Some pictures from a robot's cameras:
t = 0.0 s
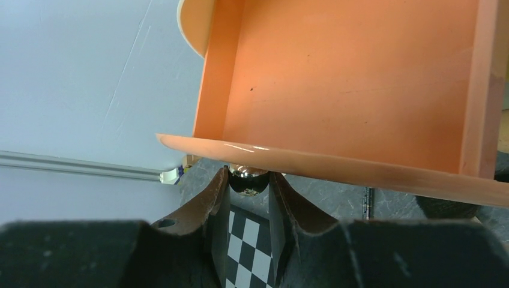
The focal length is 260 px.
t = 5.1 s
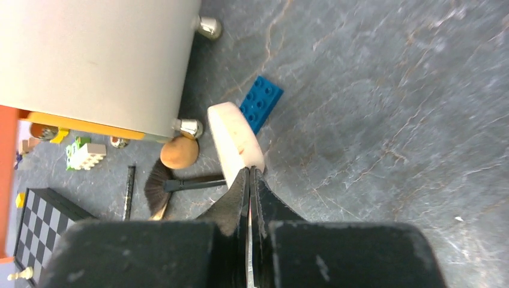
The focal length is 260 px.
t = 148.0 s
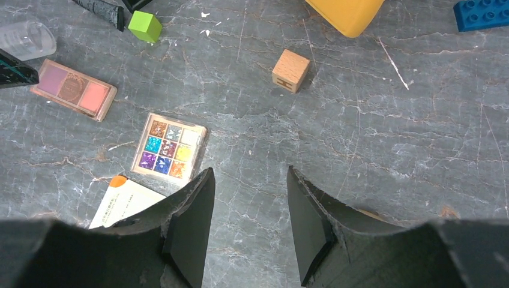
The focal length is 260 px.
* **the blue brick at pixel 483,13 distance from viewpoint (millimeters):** 277
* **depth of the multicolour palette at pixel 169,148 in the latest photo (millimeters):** 296
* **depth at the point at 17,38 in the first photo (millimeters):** 360
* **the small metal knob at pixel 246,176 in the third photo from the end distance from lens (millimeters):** 125
